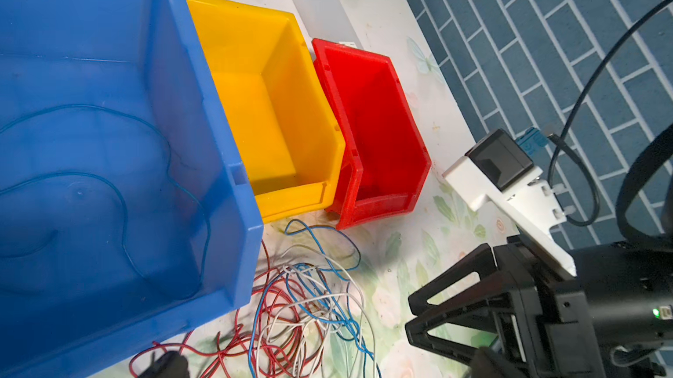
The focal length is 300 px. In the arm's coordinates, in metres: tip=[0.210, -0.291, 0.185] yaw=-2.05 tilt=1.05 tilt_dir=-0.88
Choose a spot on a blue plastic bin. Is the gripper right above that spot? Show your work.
Blue plastic bin: pixel (54, 21)
Spot straight below the gripper: (201, 348)
Gap right in the image ≈ -0.143 m
Gap up in the image ≈ 0.194 m
Image right, in the arm's axes = (cos(yaw), sin(yaw)) = (cos(-2.05), sin(-2.05)) = (-0.461, -0.887)
Image up, in the arm's axes = (-sin(yaw), cos(yaw)) = (0.887, -0.461)
Move = gap right * image right + gap up * image up = -0.143 * (-0.461, -0.887) + 0.194 * (0.887, -0.461) = (0.238, 0.037) m
Target = tip + move = (0.210, -0.291) + (0.238, 0.037) = (0.448, -0.254) m
Distance to move = sqrt(0.238^2 + 0.037^2) = 0.241 m
Lined up (within 0.02 m)? 0.241 >= 0.02, so no
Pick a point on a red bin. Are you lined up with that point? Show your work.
Red bin: pixel (385, 166)
Spot straight below the gripper: (201, 348)
Gap right in the image ≈ 0.184 m
Gap up in the image ≈ 0.190 m
Image right, in the arm's axes = (cos(yaw), sin(yaw)) = (cos(-2.05), sin(-2.05)) = (-0.461, -0.887)
Image up, in the arm's axes = (-sin(yaw), cos(yaw)) = (0.887, -0.461)
Move = gap right * image right + gap up * image up = 0.184 * (-0.461, -0.887) + 0.190 * (0.887, -0.461) = (0.084, -0.251) m
Target = tip + move = (0.210, -0.291) + (0.084, -0.251) = (0.294, -0.542) m
Distance to move = sqrt(0.084^2 + (-0.251)^2) = 0.265 m
Lined up (within 0.02 m)? 0.265 >= 0.02, so no
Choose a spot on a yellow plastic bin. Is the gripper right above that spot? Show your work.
Yellow plastic bin: pixel (285, 129)
Spot straight below the gripper: (201, 348)
Gap right in the image ≈ 0.049 m
Gap up in the image ≈ 0.198 m
Image right, in the arm's axes = (cos(yaw), sin(yaw)) = (cos(-2.05), sin(-2.05)) = (-0.461, -0.887)
Image up, in the arm's axes = (-sin(yaw), cos(yaw)) = (0.887, -0.461)
Move = gap right * image right + gap up * image up = 0.049 * (-0.461, -0.887) + 0.198 * (0.887, -0.461) = (0.153, -0.135) m
Target = tip + move = (0.210, -0.291) + (0.153, -0.135) = (0.363, -0.426) m
Distance to move = sqrt(0.153^2 + (-0.135)^2) = 0.204 m
Lined up (within 0.02 m)? 0.204 >= 0.02, so no
